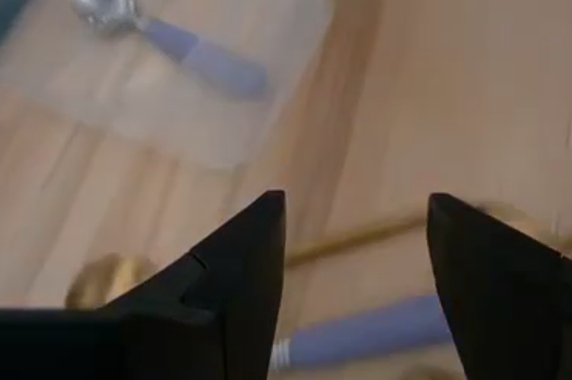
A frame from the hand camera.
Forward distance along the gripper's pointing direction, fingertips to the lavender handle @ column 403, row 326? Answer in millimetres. 54 mm
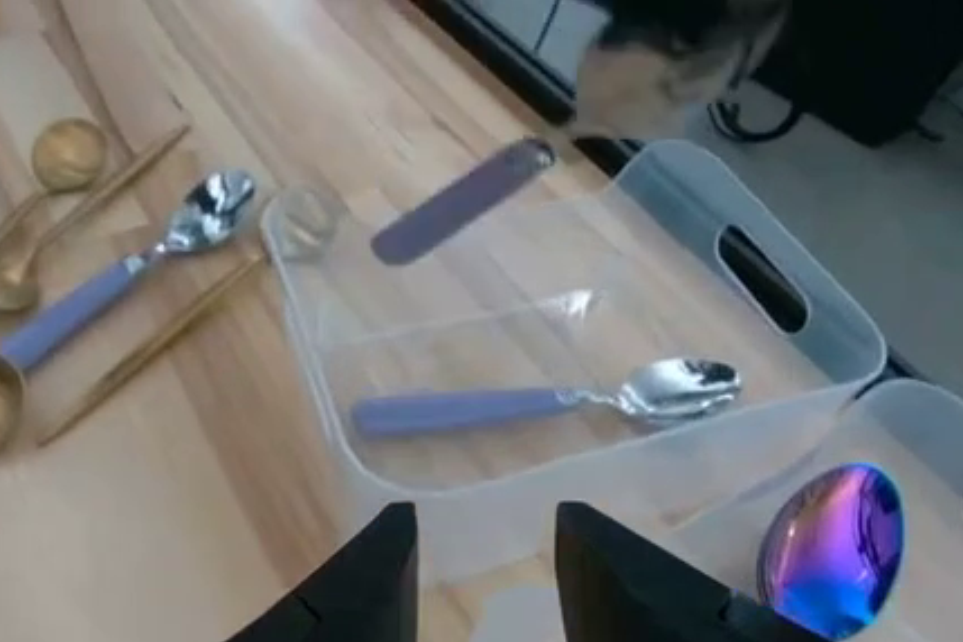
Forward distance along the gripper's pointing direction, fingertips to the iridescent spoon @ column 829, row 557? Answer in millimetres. 114 mm
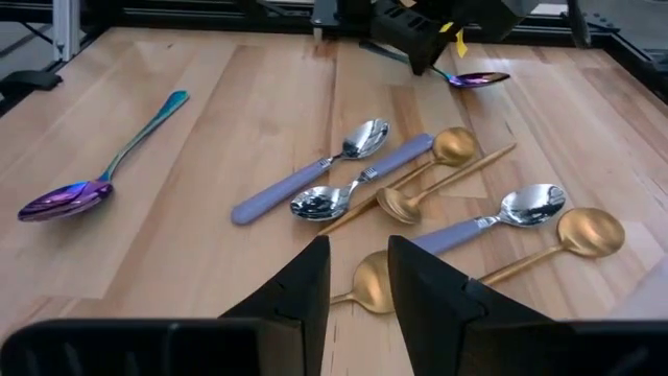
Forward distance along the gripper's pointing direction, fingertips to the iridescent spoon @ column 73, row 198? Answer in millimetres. 124 mm
